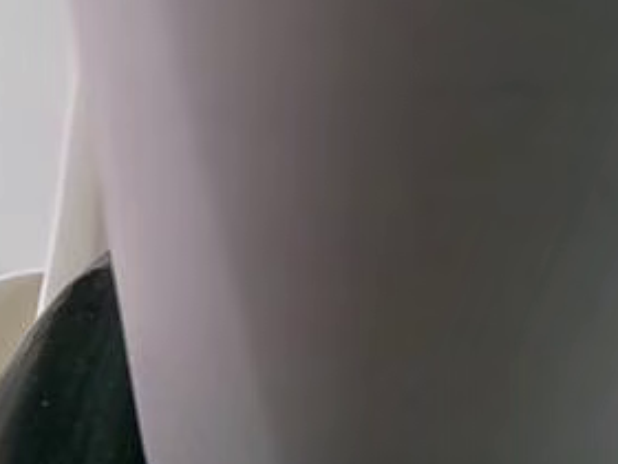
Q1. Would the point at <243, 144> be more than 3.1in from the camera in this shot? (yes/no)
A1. No

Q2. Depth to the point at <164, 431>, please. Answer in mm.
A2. It's 59mm away.

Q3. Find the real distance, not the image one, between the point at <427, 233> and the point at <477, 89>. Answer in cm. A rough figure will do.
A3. ~1cm

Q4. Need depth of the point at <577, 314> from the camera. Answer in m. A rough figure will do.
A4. 0.05m.

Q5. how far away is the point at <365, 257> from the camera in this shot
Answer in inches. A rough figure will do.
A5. That's 2in.

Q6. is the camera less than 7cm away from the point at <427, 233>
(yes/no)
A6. Yes

